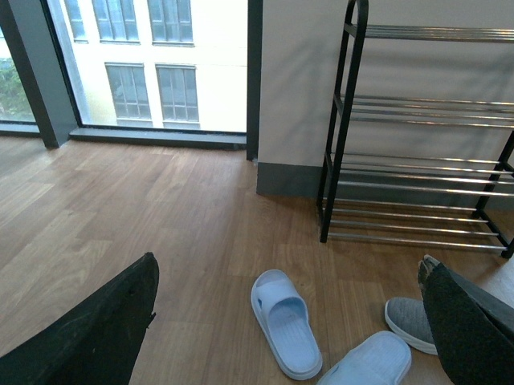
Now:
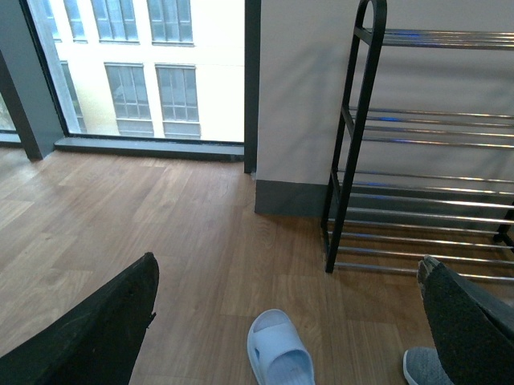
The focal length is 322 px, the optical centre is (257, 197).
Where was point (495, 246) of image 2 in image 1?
[473, 220]
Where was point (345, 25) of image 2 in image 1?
[337, 21]
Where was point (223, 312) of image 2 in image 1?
[229, 273]
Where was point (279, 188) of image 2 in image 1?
[279, 170]
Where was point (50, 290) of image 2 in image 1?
[76, 256]
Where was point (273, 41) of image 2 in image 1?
[273, 36]
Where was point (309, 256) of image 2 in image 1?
[306, 229]
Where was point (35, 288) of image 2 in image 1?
[63, 254]
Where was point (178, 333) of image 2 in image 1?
[190, 289]
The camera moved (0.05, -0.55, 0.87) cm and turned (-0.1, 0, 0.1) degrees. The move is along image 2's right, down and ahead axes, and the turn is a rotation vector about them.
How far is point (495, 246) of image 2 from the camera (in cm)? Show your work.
In image 1: (473, 220)
Lens distortion: small
With the camera's turn undone = (473, 220) rotated by (0.1, 0, -0.1) degrees = (473, 219)
Parallax in y = 219 − 246 = -27 px
Pixels from centre = 219 − 197 = 22 px
Depth = (focal length × move down − pixels from centre × move ahead) ÷ parallax = (322 × (-0.55) − 22 × 0.87) ÷ (-27) = (-177.1 − 19.14) ÷ (-27) = -196.24 ÷ (-27) = 7.3 cm
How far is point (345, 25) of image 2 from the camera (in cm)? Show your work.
In image 1: (337, 21)
Lens distortion: small
With the camera's turn undone = (337, 21) rotated by (0.1, 0, -0.1) degrees = (337, 20)
Parallax in x = 337 − 345 = -8 px, too small to triangulate
Estimated depth ≈ 6.2 cm
